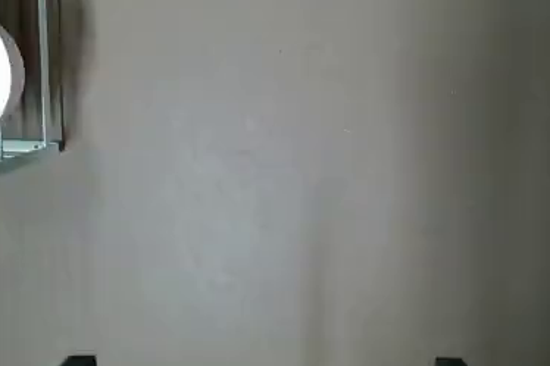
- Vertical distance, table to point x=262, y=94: 0.0 cm.
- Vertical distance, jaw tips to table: 43.1 cm.
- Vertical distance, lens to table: 57.4 cm.
